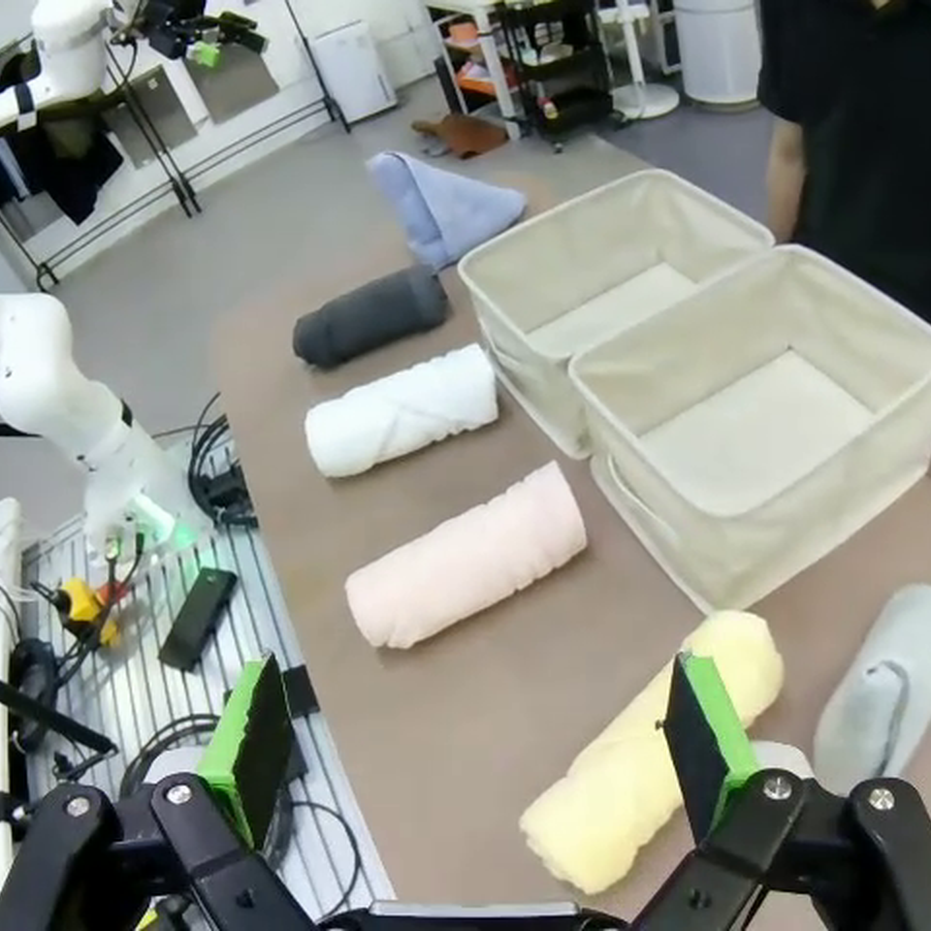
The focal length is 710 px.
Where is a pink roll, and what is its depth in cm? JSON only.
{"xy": [497, 547], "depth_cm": 59.1}
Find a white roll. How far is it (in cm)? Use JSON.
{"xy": [443, 398], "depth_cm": 73.0}
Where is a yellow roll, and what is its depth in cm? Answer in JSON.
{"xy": [588, 825], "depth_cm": 42.0}
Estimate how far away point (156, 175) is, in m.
3.716
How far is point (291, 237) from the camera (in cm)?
306.4
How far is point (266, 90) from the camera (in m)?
3.587
